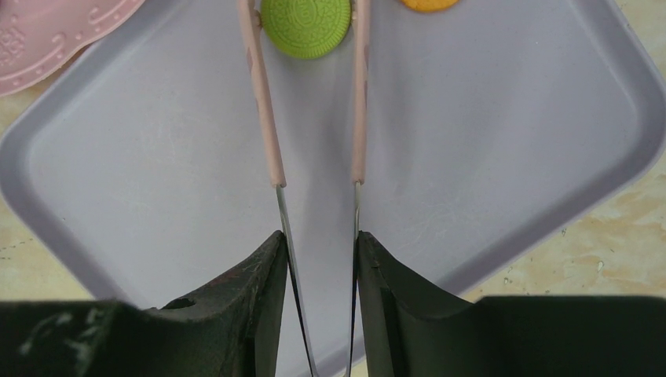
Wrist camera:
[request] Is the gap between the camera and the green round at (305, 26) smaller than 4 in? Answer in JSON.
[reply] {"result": false}
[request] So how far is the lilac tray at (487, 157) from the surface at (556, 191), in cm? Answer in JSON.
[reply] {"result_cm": 4.2}
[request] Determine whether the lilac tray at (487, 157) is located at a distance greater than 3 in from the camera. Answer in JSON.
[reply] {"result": true}
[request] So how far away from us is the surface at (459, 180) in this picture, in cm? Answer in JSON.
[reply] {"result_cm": 18.4}
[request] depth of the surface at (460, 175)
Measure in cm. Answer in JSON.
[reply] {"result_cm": 18.4}
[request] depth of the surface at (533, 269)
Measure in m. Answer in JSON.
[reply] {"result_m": 0.192}
